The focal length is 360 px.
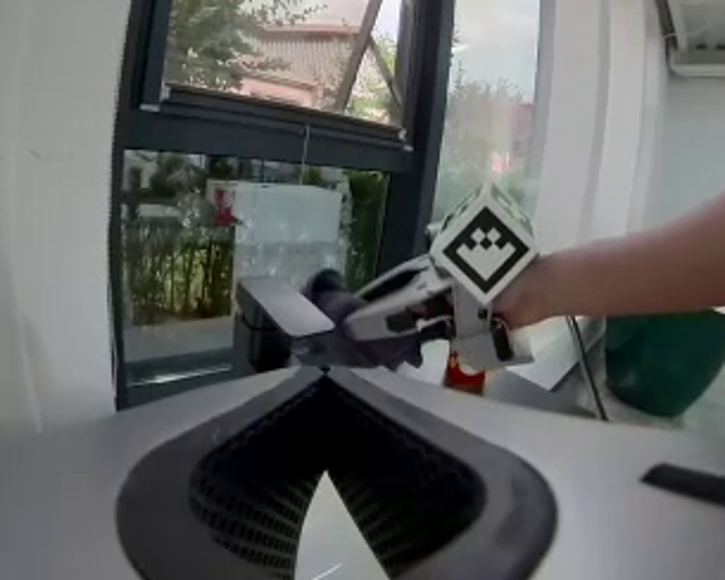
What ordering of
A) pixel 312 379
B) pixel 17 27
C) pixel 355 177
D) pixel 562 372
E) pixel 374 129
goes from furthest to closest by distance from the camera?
1. pixel 562 372
2. pixel 355 177
3. pixel 374 129
4. pixel 17 27
5. pixel 312 379

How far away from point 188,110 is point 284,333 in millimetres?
513

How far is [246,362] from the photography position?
0.295 m

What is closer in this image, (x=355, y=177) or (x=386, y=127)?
(x=386, y=127)

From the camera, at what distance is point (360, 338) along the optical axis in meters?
0.345

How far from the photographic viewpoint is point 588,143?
1.258 metres

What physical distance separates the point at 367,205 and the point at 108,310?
82.9cm

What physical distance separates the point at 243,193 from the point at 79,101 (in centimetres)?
56.9

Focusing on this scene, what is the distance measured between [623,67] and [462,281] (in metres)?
2.553

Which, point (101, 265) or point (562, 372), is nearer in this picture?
point (101, 265)

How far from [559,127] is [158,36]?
1.495 meters

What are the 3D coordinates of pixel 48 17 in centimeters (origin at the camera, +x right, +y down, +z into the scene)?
(-28.8, -23.3, 19.0)

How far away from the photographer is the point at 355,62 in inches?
31.57

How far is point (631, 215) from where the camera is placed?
2.133m

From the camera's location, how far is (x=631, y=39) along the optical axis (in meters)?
1.662

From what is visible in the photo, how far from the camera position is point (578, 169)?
51.74 inches

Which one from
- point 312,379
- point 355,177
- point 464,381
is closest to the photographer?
point 312,379

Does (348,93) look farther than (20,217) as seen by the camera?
Yes

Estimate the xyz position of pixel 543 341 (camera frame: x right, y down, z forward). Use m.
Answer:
(0.744, 0.232, 1.464)

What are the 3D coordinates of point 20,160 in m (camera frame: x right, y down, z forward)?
(-0.318, -0.102, 0.231)

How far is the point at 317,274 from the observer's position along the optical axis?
0.362 m

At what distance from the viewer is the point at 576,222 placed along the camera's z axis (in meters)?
1.372

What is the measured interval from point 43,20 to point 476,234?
1.426ft
